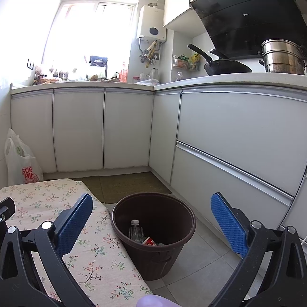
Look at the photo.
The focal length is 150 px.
farther from lens, the black wok at 226,67 or point 43,80: point 43,80
the pale countertop at 235,80 range from camera (mm): 456
point 262,177 camera depth (mm): 407
